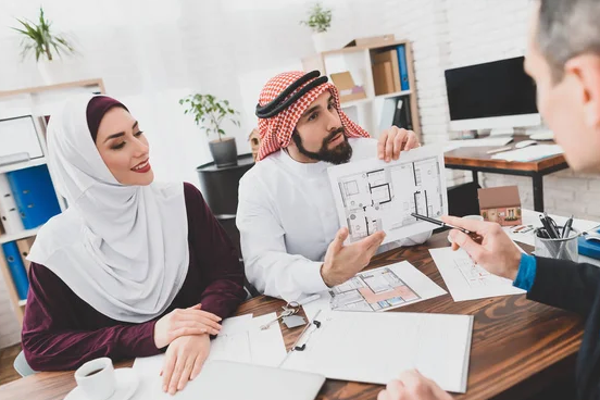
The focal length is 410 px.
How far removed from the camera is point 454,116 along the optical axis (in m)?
3.16

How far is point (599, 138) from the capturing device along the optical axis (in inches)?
21.1

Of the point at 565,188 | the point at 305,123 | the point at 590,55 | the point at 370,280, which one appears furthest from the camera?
the point at 565,188

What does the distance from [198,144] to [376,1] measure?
2108 millimetres

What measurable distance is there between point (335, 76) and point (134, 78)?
1.58 meters

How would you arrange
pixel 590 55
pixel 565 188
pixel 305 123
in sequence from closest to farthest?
1. pixel 590 55
2. pixel 305 123
3. pixel 565 188

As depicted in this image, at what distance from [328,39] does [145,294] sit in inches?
110

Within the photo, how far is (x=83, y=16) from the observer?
2.98 meters

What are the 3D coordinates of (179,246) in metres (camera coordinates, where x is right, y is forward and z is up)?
(-0.44, 1.50, -0.17)

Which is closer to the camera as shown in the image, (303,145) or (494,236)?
(494,236)

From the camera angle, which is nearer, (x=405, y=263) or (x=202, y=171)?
(x=405, y=263)

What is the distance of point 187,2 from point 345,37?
1396 millimetres

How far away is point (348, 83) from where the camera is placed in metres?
3.44

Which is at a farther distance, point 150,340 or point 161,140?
point 161,140

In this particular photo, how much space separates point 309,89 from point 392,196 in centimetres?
57

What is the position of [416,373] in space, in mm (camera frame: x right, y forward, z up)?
(206, 718, -306)

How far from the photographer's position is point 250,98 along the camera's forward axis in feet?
11.4

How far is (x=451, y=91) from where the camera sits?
10.2 feet

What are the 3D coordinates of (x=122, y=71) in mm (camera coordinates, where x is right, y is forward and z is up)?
(-1339, 3117, 972)

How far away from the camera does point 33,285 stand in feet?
4.28

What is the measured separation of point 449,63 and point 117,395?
3421 mm

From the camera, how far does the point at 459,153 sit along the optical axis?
9.18 feet

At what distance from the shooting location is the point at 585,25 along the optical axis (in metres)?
0.49
